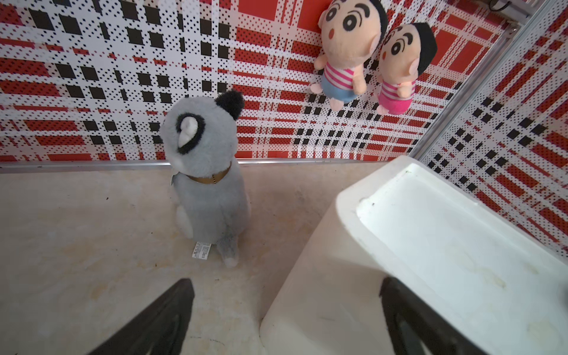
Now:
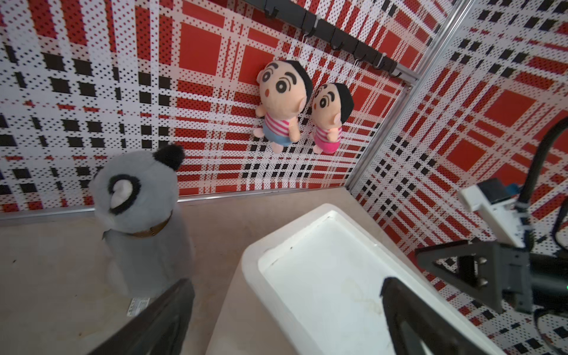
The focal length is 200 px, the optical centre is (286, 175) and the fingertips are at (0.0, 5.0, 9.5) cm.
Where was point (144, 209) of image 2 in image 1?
[207, 153]
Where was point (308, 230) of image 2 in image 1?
[390, 184]
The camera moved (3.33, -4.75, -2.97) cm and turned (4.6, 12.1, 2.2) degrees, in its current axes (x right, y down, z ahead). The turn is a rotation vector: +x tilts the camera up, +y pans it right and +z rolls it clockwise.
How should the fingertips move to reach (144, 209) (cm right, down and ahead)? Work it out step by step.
Same point in image 1: (207, 153)
Lens distortion: small, but non-square pixels can throw off triangulation
Depth by eye ≈ 27.6 cm
Right of the camera ≈ -19.7 cm
Down from the camera ≈ 4.5 cm
From the fingertips = (right, down, depth) - fingertips = (-19.7, 4.5, 27.6) - (0.0, 5.0, 9.5) = (-19.7, -0.5, 18.1) cm
Is that point where the fingertips would close? no
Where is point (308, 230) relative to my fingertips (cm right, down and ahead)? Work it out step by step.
Same point in image 1: (390, 184)
Lens distortion: small, but non-square pixels can throw off triangulation
Depth by eye ≈ 25.1 cm
Right of the camera ≈ 2.8 cm
Down from the camera ≈ 6.4 cm
From the fingertips = (right, down, depth) - fingertips = (2.8, 6.4, 25.1) - (0.0, 5.0, 9.5) = (2.8, 1.4, 15.6) cm
Is that point where the fingertips would close? no
